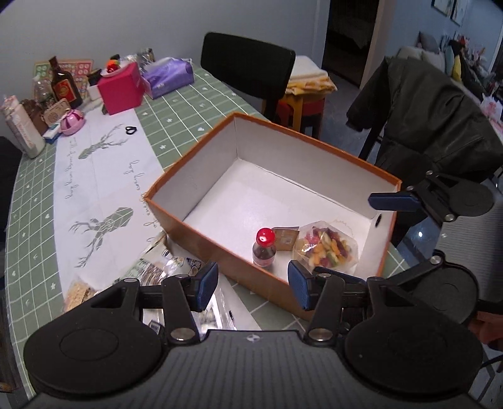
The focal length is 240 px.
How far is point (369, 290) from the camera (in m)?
0.084
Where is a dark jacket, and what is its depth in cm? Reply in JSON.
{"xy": [431, 120], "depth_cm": 47.3}
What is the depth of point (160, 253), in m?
0.304
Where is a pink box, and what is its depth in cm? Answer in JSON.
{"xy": [121, 88], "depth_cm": 54.4}
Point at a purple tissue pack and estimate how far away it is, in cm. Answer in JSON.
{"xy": [168, 77], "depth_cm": 60.2}
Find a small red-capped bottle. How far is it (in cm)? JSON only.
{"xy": [264, 249], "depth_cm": 27.6}
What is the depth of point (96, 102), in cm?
67.0
